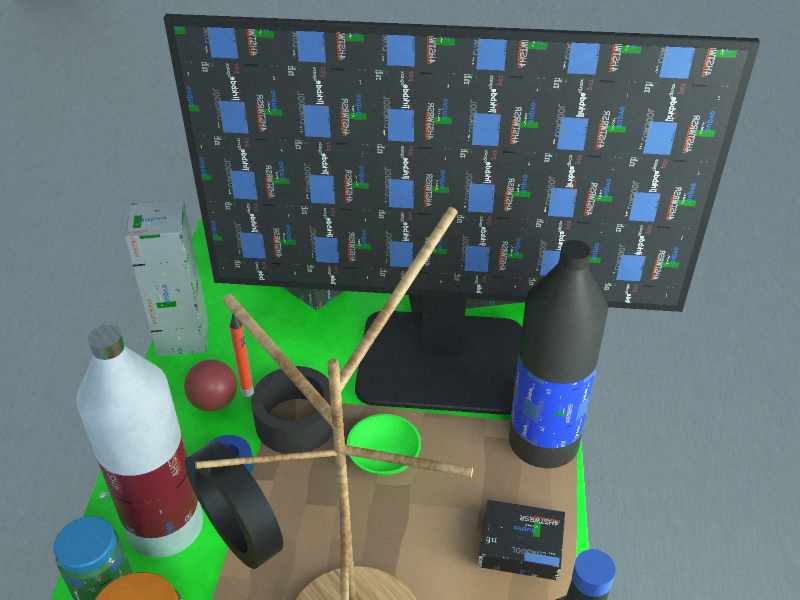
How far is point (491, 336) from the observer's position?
4.174ft

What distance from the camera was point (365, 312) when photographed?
4.336 feet

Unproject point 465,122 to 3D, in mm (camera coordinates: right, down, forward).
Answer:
(70, -189, 983)

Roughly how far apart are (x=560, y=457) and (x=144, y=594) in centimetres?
50.2

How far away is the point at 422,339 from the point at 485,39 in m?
0.447

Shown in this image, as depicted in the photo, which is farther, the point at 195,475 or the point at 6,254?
the point at 6,254

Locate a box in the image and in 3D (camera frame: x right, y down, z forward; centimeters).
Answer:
(522, 540), at (13.5, 26.4, 101.7)

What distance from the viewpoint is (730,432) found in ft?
6.761

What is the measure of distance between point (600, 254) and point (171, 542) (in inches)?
23.19

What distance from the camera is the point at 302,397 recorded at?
120.1 centimetres

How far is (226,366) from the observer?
117.2 centimetres

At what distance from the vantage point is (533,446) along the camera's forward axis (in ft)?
3.611

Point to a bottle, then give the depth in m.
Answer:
[557, 360], 0.991 m

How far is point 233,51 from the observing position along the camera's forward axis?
951 millimetres

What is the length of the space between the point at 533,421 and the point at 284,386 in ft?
1.059

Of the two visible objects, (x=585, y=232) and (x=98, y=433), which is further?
(x=585, y=232)

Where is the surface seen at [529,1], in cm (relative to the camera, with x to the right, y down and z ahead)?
(50.2, -115.6, 358.6)

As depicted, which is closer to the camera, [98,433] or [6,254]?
[98,433]

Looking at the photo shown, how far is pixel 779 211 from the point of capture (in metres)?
2.633
